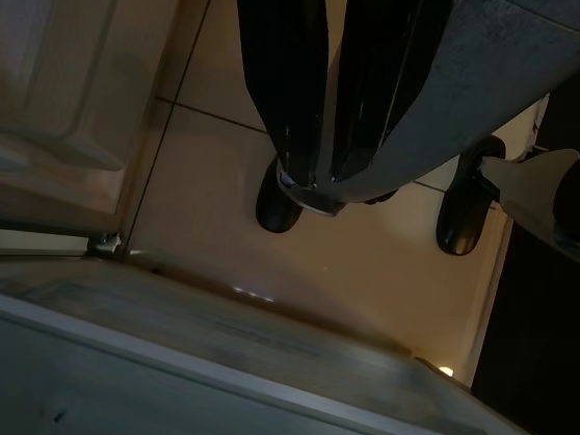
Input: Pixel 186,137: more than 30 cm from the lens or not?
Output: Yes
Input: Is distance camera to pixel 45,1 smaller than 13 cm?
Output: No
Input: Camera-to-pixel 530,53 range?
Output: 9.9 cm
Input: Can you tell how far pixel 86,150 is from the camera?
Output: 24.7 cm
Input: Is pixel 56,346 farther from the camera than pixel 539,206?
Output: No
Input: I want to know how far pixel 99,145 is from the camera.
Output: 25.3 cm
Input: What is the direct line distance between pixel 539,206 and pixel 99,145?
Output: 42.1 cm
